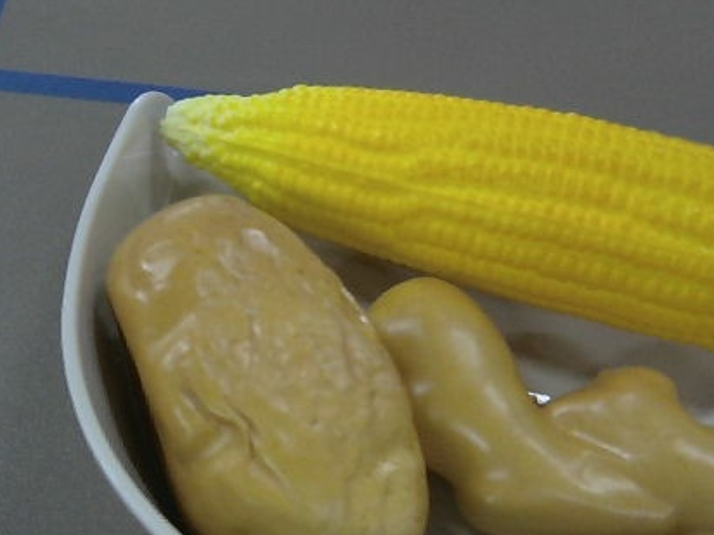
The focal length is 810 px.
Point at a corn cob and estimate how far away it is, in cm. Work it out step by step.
Location: (633, 229)
Edge pixels: (487, 291), (529, 108)
Size in pixels = sqrt((529 - 487)^2 + (291 - 108)^2) = 188 px
Physical size: about 4.4 cm
Depth = focal length * physical size / size in pixels = 810 * 4.4 / 188 = 19.0 cm
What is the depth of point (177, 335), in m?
0.16
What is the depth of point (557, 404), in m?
0.19
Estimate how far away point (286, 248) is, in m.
0.17
